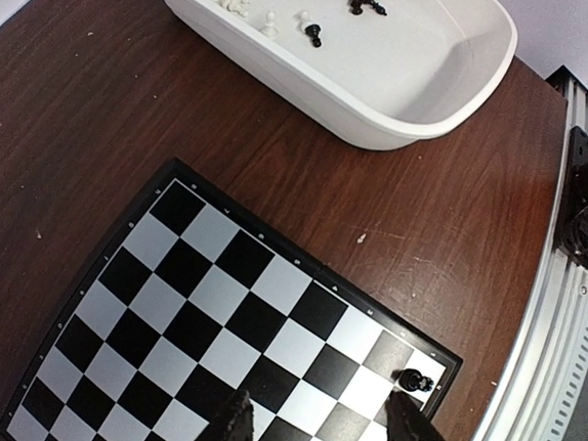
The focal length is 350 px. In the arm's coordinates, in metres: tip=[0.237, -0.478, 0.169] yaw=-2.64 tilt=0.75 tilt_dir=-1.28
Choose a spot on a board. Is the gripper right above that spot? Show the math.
Board: at (198, 306)
Spot straight below the gripper: (281, 366)
Gap right in the image ≈ -0.058 m
Gap up in the image ≈ 0.039 m
Image right, in the arm's axes = (cos(yaw), sin(yaw)) = (cos(-2.64), sin(-2.64)) = (-0.877, -0.481)
Image up, in the arm's axes = (-sin(yaw), cos(yaw)) = (0.481, -0.877)
Move = gap right * image right + gap up * image up = -0.058 * (-0.877, -0.481) + 0.039 * (0.481, -0.877) = (0.070, -0.006) m
Goal = tip + move = (0.237, -0.478) + (0.070, -0.006) = (0.307, -0.484) m
Distance to move = sqrt(0.070^2 + (-0.006)^2) = 0.070 m
Lined up (within 0.02 m)? 0.070 >= 0.02, so no
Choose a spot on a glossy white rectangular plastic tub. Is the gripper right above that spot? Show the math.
Glossy white rectangular plastic tub: at (393, 81)
Spot straight below the gripper: (281, 366)
Gap right in the image ≈ 0.104 m
Gap up in the image ≈ 0.265 m
Image right, in the arm's axes = (cos(yaw), sin(yaw)) = (cos(-2.64), sin(-2.64)) = (-0.877, -0.481)
Image up, in the arm's axes = (-sin(yaw), cos(yaw)) = (0.481, -0.877)
Move = gap right * image right + gap up * image up = 0.104 * (-0.877, -0.481) + 0.265 * (0.481, -0.877) = (0.036, -0.282) m
Goal = tip + move = (0.237, -0.478) + (0.036, -0.282) = (0.273, -0.760) m
Distance to move = sqrt(0.036^2 + (-0.282)^2) = 0.284 m
Lined up (within 0.02 m)? 0.284 >= 0.02, so no
